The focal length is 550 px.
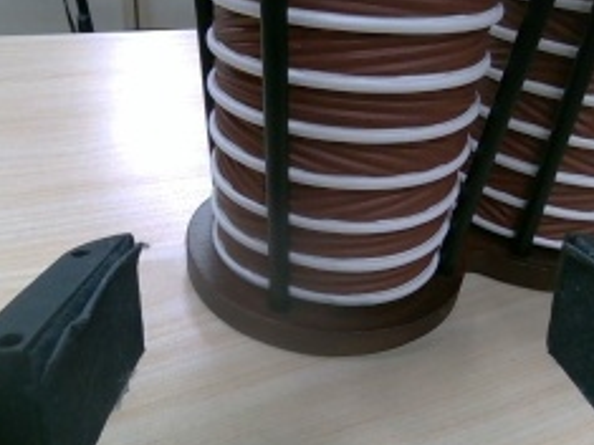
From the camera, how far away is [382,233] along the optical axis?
0.166 meters

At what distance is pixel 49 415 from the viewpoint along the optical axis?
0.208ft

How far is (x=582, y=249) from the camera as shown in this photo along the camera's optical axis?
0.092m

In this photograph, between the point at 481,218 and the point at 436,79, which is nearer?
the point at 436,79

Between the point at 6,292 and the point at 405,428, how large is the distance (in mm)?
141

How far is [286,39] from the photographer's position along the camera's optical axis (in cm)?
13.3

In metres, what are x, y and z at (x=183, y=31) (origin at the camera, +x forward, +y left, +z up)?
(0.500, 0.104, 0.174)

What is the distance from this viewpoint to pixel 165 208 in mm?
244

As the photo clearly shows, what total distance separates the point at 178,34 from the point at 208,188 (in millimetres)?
284

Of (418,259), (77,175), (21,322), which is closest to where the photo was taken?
(21,322)

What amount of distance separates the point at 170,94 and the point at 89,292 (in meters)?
0.306

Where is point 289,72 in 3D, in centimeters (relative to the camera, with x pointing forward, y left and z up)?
(14.0, 0.2, 3.8)

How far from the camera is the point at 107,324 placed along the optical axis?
81 mm

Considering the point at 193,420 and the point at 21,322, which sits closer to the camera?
the point at 21,322

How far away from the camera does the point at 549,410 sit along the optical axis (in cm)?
16.6

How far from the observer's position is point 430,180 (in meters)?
0.162

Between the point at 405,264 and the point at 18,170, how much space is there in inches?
7.60

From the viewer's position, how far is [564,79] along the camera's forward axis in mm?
186

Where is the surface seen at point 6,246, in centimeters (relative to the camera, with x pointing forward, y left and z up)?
(21.1, 11.3, -0.9)

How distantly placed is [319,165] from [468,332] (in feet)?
0.283

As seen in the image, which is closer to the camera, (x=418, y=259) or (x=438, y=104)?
(x=438, y=104)

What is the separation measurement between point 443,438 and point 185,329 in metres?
0.087

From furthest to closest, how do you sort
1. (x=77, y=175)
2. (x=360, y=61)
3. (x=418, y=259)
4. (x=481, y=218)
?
(x=77, y=175) > (x=481, y=218) > (x=418, y=259) > (x=360, y=61)
